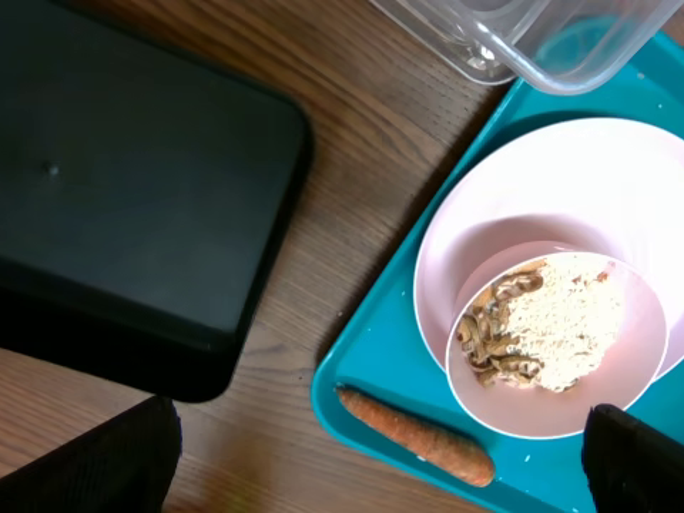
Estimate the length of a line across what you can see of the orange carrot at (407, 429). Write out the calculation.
Physical size ≈ 12.1 cm
Edges: (339, 396), (494, 473)
Apparent size = √((494 − 339)² + (473 − 396)²) = 173 px
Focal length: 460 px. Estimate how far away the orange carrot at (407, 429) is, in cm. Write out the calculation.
Distance = focal length × physical size ÷ apparent size = 460 × 12.1 ÷ 173 = 32.2 cm
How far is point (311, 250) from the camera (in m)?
0.28
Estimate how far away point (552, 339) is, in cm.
27.3
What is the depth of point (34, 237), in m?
0.27
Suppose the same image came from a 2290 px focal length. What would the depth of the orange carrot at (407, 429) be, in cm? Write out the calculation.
Distance = focal length × physical size ÷ apparent size = 2290 × 12.1 ÷ 173 = 160.2 cm
